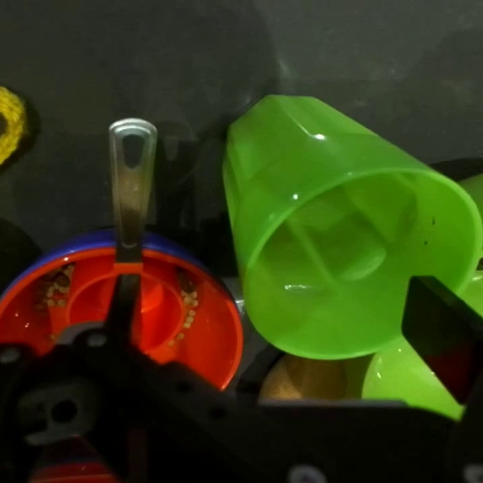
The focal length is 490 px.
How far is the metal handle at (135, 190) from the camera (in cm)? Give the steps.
Real span ≈ 1.6 cm
Endpoints: (113, 190), (150, 190)
Span in the image = 150 - 113 = 37 px
Distance = focal length × real span / span in the image = 490 × 1.6 / 37 = 21.2 cm
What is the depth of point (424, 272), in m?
0.198
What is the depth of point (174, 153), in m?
0.265
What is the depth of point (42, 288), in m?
0.288
